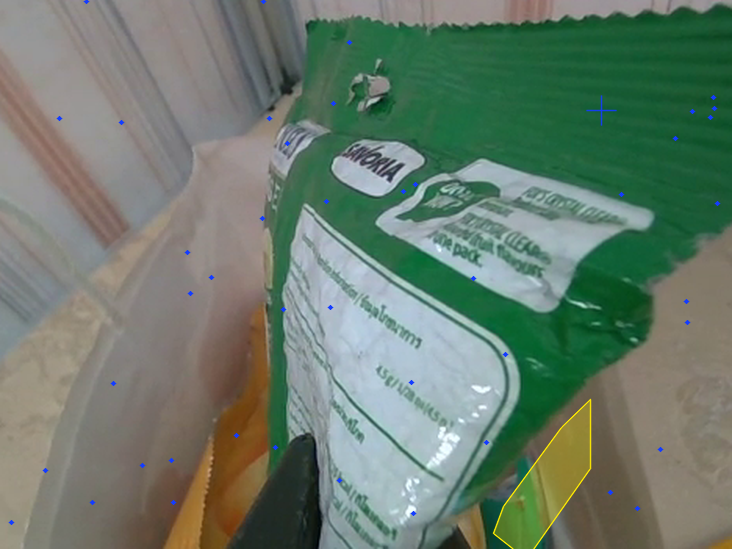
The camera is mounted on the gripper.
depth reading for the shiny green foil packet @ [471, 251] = 0.066 m
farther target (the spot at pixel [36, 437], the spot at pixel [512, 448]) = The spot at pixel [36, 437]
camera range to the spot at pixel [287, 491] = 0.074 m
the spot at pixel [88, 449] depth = 0.213 m
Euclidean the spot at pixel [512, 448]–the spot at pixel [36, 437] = 0.498 m
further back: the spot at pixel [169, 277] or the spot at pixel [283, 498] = The spot at pixel [169, 277]
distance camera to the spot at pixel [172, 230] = 0.222 m
